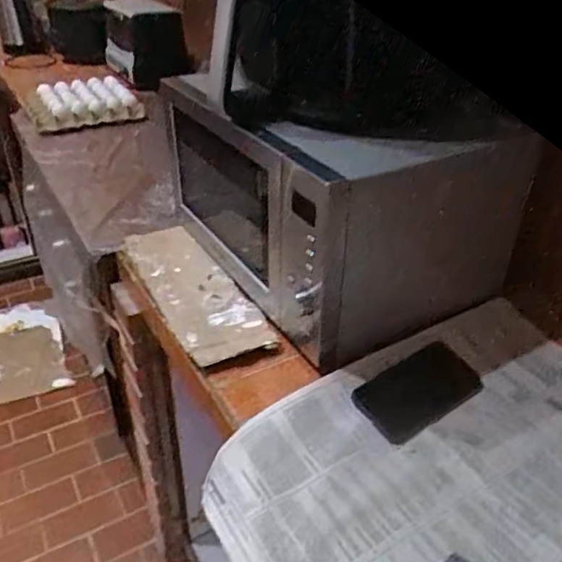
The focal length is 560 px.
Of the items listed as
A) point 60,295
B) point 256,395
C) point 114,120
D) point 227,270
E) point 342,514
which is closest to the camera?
point 342,514

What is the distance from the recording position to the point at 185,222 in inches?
39.16

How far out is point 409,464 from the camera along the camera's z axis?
0.615 metres

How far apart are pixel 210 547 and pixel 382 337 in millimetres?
860

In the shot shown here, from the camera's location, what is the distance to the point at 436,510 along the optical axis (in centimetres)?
57.0

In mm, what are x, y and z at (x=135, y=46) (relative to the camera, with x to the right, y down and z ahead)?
(-423, -679, 1610)

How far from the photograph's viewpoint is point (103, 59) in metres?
1.848

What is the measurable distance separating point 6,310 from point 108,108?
1151mm

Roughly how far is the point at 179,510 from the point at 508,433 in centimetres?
87.8

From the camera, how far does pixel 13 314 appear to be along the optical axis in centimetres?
221.3

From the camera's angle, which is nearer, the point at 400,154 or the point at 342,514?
the point at 342,514

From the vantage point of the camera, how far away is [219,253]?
0.907 metres

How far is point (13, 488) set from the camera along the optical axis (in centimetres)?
164.6

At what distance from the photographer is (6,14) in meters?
2.070

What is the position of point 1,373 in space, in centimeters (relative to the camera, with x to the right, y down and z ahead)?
(-102.1, 33.8, 203.2)

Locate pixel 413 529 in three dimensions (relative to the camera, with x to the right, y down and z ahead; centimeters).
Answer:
(13.2, 24.6, 55.2)

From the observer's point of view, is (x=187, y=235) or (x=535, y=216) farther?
(x=187, y=235)

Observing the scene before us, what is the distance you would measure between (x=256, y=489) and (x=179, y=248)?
0.492 meters

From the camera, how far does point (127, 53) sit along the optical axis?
1.627 metres

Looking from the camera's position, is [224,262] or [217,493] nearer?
[217,493]

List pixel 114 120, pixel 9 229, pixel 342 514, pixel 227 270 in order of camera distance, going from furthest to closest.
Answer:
pixel 9 229, pixel 114 120, pixel 227 270, pixel 342 514

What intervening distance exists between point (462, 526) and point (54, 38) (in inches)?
81.36

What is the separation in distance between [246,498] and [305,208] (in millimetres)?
315
